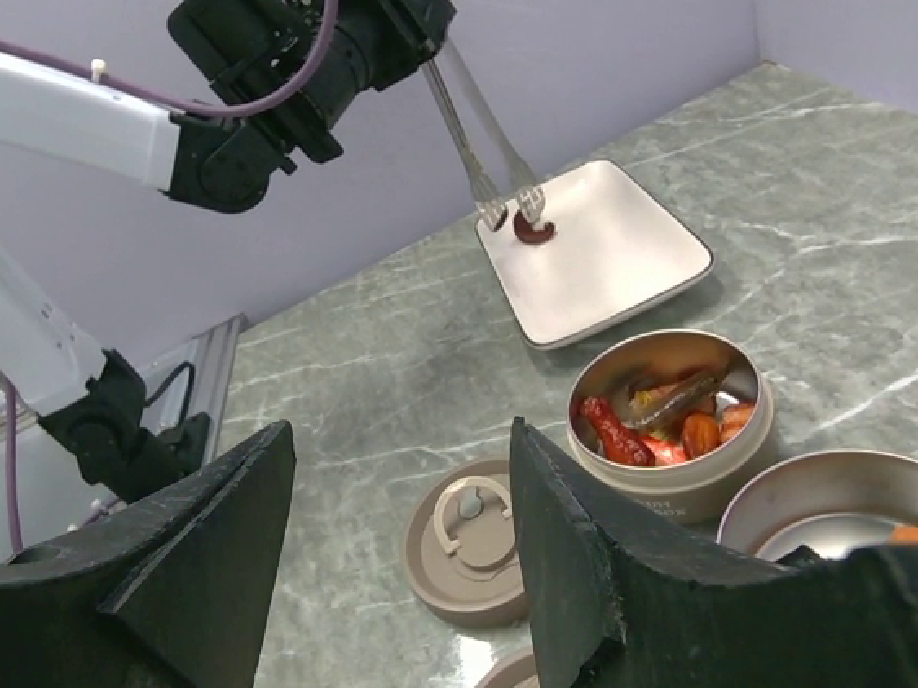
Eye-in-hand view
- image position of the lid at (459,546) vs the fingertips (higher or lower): lower
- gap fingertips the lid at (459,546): 27.9 cm
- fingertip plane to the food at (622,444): 12.3 cm
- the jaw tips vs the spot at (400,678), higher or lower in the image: higher
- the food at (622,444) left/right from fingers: right 12.4 cm
